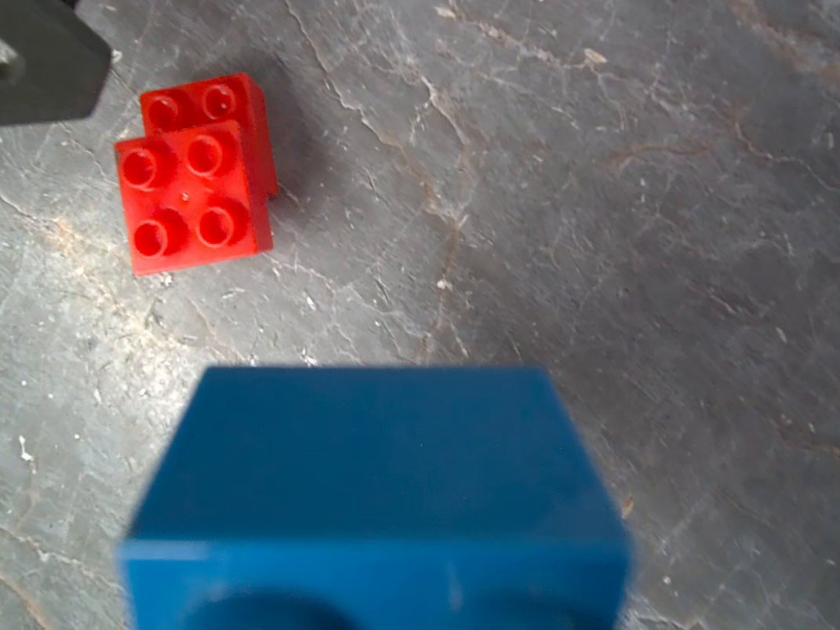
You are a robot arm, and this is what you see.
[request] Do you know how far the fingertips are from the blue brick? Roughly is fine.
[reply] approx. 5 cm
